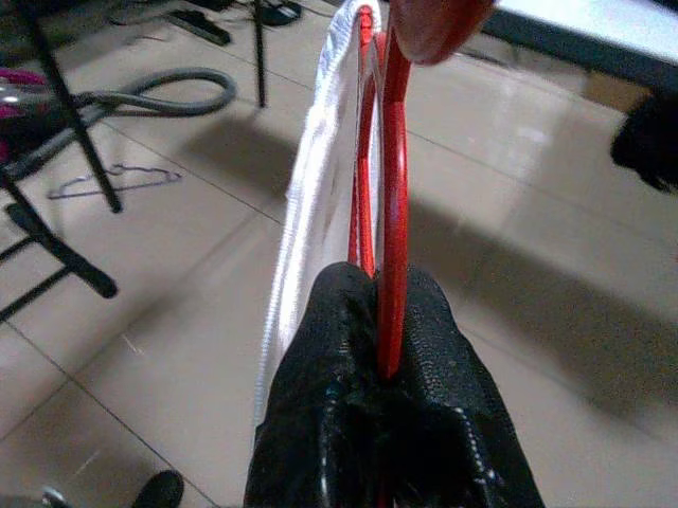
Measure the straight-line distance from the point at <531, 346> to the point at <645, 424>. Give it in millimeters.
256 mm
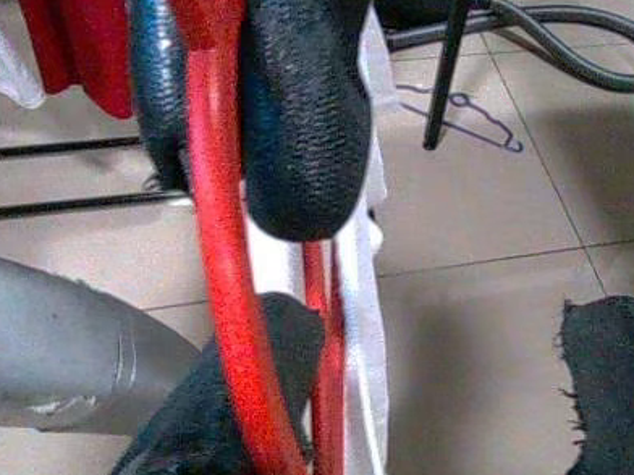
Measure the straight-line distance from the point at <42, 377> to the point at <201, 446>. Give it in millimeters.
362 mm
